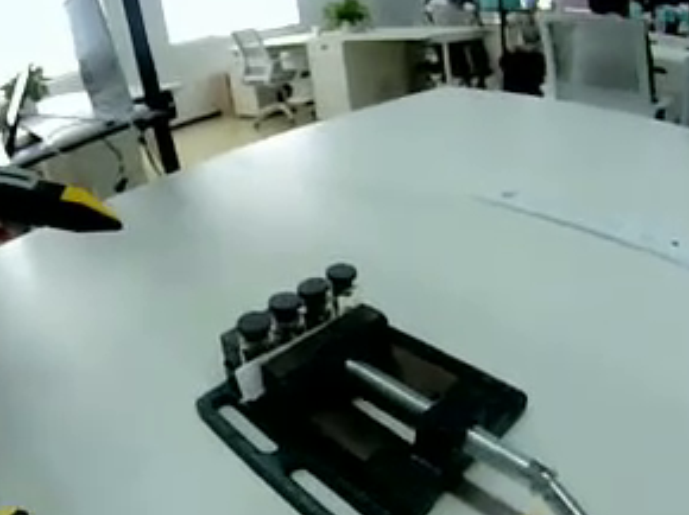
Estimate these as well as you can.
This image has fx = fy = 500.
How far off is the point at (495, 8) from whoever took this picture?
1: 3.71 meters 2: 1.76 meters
1
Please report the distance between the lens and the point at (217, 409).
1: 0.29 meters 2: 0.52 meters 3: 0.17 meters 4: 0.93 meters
1
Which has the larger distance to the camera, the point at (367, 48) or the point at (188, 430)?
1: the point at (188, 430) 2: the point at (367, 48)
2
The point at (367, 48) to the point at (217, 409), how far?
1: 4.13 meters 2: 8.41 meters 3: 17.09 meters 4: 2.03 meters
1
